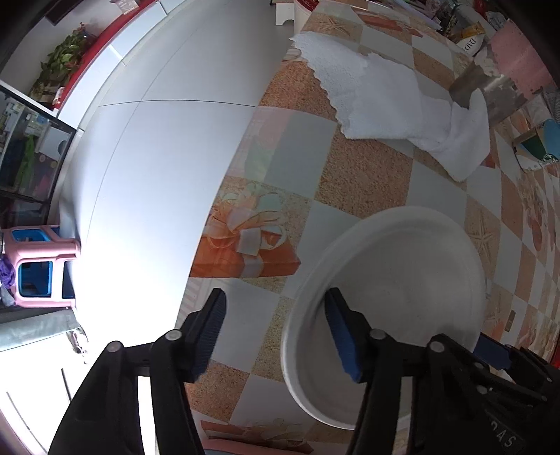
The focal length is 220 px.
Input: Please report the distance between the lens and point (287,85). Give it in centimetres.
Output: 13.6 centimetres
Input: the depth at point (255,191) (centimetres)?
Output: 13.2 centimetres
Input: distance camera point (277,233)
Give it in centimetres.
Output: 12.8 centimetres
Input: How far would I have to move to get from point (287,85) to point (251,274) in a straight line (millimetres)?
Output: 140 millimetres
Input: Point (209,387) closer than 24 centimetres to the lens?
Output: yes
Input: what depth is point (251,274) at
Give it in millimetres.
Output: 124 millimetres
